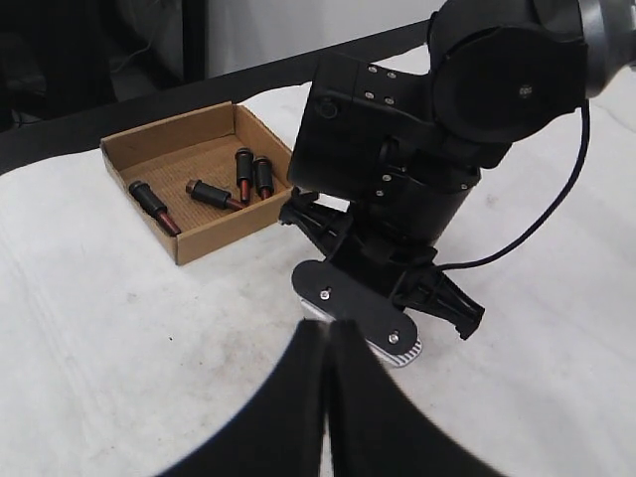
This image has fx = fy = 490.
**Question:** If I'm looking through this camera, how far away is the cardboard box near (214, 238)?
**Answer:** It's roughly 44.9 cm from the lens.

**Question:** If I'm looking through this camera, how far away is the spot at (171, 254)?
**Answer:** It's roughly 44.1 cm from the lens.

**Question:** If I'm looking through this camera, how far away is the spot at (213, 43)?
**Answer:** It's roughly 154.6 cm from the lens.

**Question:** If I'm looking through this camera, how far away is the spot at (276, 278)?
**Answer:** It's roughly 45.1 cm from the lens.

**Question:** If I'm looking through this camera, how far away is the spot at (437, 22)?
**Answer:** It's roughly 24.7 cm from the lens.

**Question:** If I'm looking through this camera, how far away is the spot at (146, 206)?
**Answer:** It's roughly 46.8 cm from the lens.

